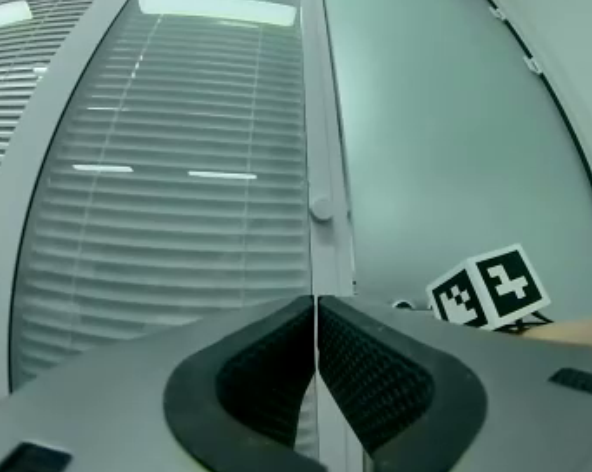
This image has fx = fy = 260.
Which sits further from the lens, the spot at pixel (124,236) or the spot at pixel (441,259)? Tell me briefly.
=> The spot at pixel (441,259), I'd say.
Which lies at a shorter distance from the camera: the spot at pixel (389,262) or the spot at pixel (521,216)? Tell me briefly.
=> Closer: the spot at pixel (389,262)
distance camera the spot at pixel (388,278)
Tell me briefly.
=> 36.2 cm.
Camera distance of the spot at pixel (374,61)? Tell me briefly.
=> Maybe 43.8 cm.
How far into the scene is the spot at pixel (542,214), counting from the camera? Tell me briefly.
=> 45.0 cm, roughly.
